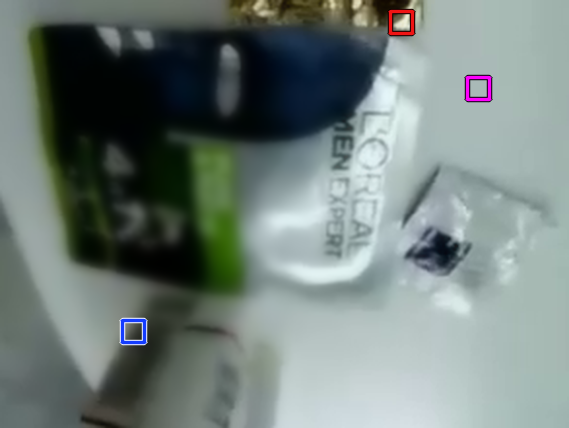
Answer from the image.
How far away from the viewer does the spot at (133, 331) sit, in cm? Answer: 18.1
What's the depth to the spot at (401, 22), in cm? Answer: 11.6
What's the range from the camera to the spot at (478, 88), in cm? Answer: 12.5
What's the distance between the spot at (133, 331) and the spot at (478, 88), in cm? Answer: 17.9
